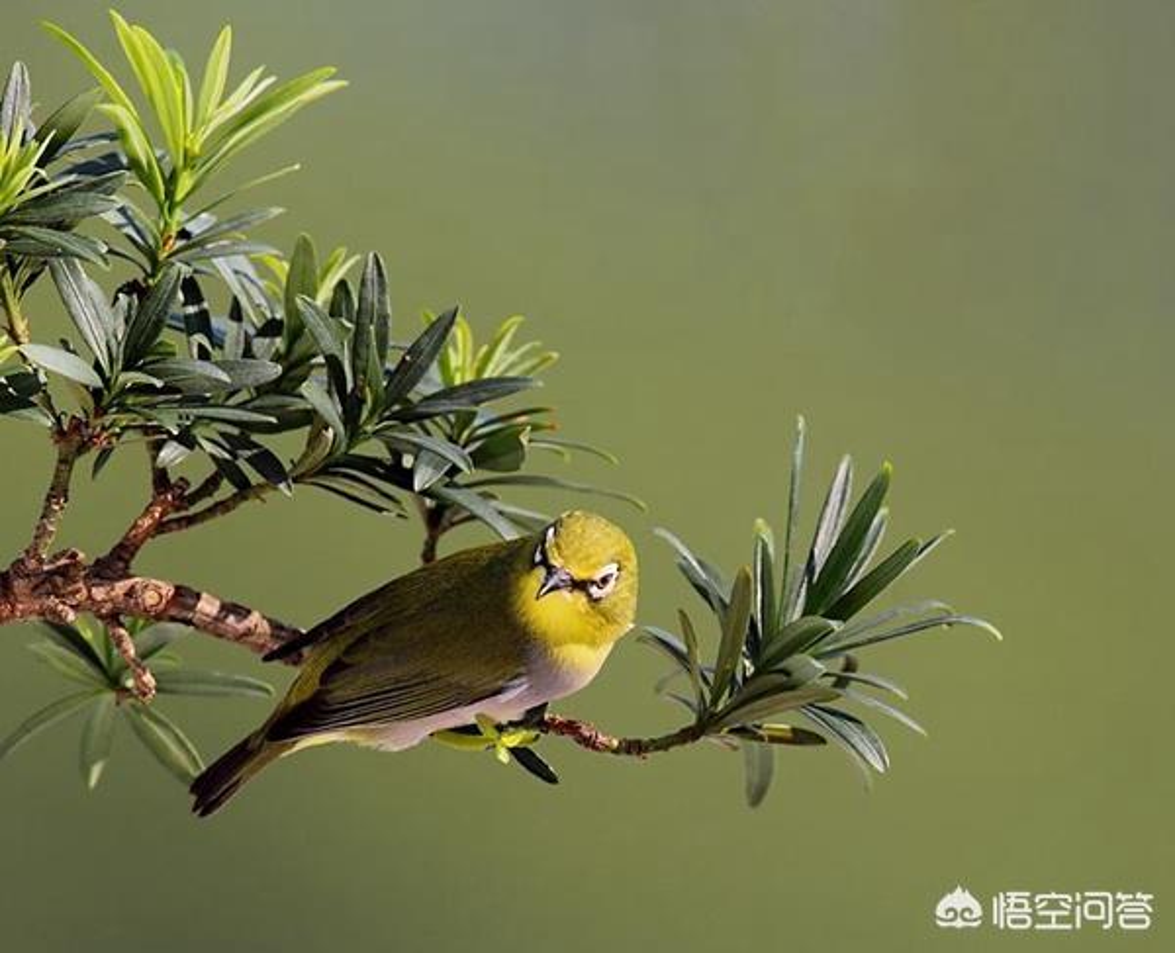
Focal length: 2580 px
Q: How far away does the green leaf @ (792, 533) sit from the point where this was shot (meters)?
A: 0.551
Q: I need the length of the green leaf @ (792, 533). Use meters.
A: 0.044
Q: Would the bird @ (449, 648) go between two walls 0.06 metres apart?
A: yes
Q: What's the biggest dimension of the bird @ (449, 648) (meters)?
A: 0.105
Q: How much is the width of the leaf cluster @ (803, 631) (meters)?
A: 0.075
